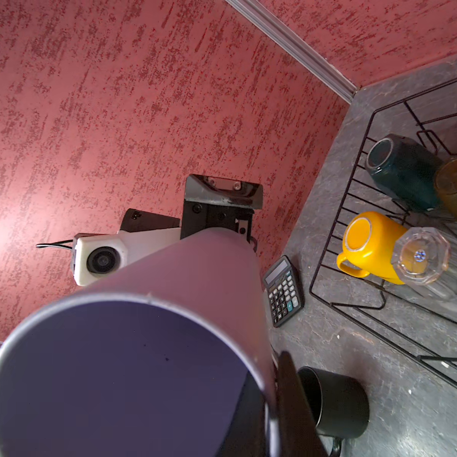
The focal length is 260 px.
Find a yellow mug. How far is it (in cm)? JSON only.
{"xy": [371, 237], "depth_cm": 35.0}
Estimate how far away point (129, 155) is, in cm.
66.2
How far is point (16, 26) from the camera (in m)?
0.537
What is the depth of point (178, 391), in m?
0.133
